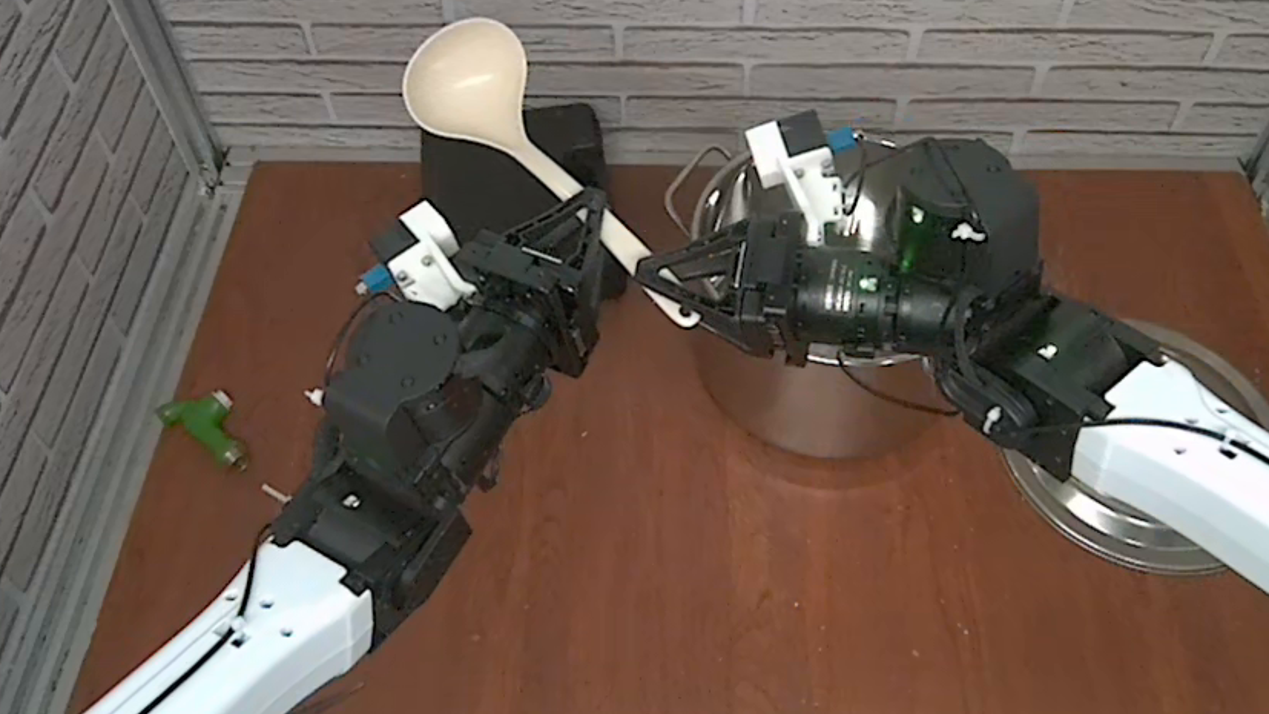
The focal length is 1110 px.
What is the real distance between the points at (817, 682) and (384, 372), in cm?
50.1
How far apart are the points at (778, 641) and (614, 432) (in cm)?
23.7
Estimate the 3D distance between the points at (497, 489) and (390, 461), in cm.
14.1
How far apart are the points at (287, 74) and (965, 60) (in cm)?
71.9
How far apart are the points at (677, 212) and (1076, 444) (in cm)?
48.5
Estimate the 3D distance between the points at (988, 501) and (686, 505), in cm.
26.5
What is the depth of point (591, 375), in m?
0.699
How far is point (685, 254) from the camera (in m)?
0.660
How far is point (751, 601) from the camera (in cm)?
91.6
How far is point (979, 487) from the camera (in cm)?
98.5
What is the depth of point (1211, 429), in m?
0.516
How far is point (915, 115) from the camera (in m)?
1.230
